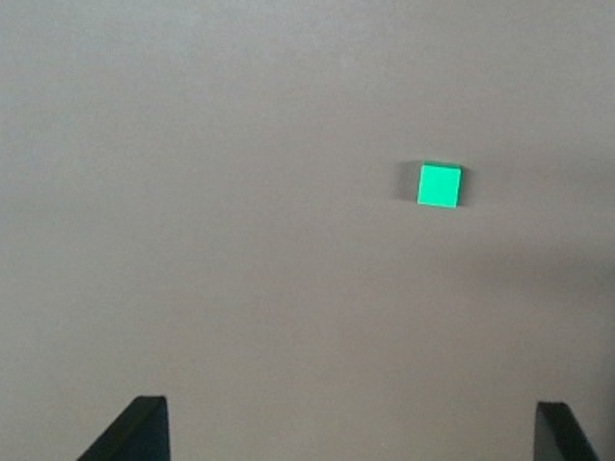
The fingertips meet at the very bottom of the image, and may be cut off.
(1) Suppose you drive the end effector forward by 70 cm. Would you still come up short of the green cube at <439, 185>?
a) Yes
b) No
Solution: b
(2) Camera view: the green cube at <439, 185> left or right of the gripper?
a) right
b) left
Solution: a
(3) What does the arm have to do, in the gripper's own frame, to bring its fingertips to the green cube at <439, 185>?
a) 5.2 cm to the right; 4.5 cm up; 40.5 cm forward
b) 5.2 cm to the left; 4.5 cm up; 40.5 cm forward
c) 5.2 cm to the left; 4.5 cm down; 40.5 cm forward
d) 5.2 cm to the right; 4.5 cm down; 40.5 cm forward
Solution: a
